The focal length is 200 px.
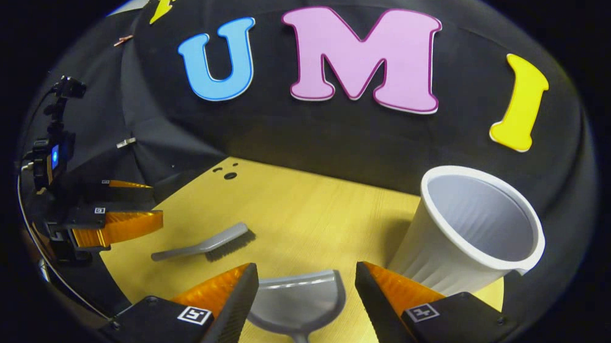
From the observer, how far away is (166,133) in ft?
2.622

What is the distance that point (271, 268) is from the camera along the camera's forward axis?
1.201 feet

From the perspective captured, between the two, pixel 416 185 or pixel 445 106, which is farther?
pixel 416 185

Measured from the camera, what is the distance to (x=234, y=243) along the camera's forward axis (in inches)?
16.33

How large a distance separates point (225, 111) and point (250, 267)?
70.6 cm

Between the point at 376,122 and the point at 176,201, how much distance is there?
2.405 feet

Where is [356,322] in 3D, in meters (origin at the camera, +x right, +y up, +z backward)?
(0.093, -0.302, -0.239)

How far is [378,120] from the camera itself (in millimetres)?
482

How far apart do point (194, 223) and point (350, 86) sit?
2.025ft

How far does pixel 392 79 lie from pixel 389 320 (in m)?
0.496

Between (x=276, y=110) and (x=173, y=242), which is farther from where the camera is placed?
(x=276, y=110)

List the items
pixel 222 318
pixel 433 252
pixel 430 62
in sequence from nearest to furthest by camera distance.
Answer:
pixel 222 318, pixel 433 252, pixel 430 62

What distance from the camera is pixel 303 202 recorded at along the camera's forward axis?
0.591 meters

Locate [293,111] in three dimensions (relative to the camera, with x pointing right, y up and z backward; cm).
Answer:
(-3.5, 21.2, -58.0)

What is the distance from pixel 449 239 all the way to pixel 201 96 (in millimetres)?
841

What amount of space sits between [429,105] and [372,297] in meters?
0.477

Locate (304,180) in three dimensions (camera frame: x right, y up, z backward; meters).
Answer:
(-0.002, -0.037, -0.721)

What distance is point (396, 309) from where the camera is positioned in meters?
0.066

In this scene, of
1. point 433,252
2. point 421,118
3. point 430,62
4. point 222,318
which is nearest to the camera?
point 222,318

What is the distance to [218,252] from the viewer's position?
38.7 centimetres

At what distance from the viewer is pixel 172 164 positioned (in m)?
0.881

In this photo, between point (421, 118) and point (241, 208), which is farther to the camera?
point (241, 208)

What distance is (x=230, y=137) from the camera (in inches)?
30.18
